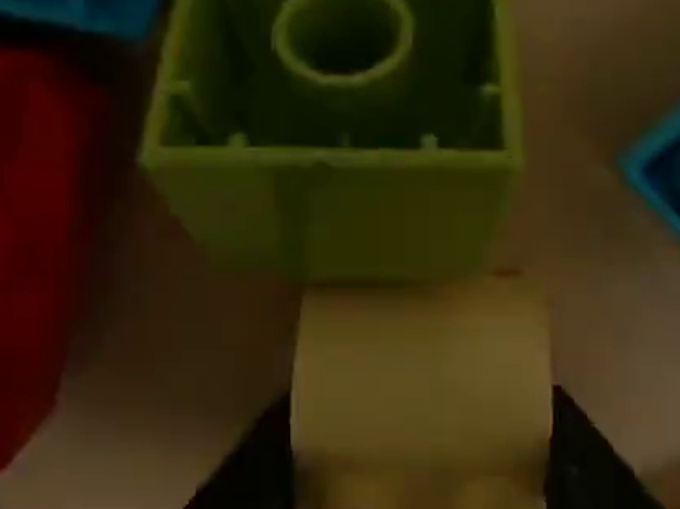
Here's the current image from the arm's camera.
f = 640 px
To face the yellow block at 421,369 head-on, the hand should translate 0.00 m left and 0.02 m up.
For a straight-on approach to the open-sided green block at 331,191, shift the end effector 0.01 m left and 0.05 m up.
